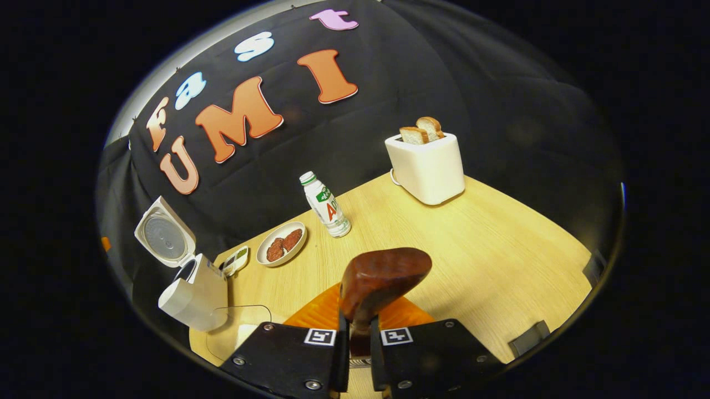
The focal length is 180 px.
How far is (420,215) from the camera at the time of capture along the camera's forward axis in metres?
0.395

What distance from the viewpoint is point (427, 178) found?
0.345 metres

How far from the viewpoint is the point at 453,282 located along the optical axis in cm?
21.8

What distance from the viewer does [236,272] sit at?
0.515 metres

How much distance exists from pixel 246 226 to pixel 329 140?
0.637m

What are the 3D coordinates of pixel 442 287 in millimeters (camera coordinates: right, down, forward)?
(131, 146, 220)

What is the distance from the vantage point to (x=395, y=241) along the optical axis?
363 millimetres

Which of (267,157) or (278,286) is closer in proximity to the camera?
(278,286)

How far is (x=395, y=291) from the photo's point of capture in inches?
2.44

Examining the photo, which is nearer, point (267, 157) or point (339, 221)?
point (339, 221)

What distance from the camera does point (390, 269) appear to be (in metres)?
0.064

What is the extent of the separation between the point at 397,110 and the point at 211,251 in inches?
55.84

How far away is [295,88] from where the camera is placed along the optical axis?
1.701 feet

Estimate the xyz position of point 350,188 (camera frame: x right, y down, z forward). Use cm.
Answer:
(-2.5, -7.6, 76.8)

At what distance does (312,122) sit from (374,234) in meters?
0.519

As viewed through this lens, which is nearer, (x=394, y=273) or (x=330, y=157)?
(x=394, y=273)

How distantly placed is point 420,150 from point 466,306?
314mm

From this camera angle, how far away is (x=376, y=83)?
0.552m

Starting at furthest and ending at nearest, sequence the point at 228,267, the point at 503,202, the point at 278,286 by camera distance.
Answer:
the point at 228,267 > the point at 278,286 > the point at 503,202

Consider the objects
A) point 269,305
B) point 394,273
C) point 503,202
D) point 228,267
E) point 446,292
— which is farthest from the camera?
point 228,267

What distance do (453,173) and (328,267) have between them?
1.198 ft

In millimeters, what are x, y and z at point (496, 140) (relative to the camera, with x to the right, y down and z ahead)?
(591, -302, 528)

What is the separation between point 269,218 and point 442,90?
1059mm
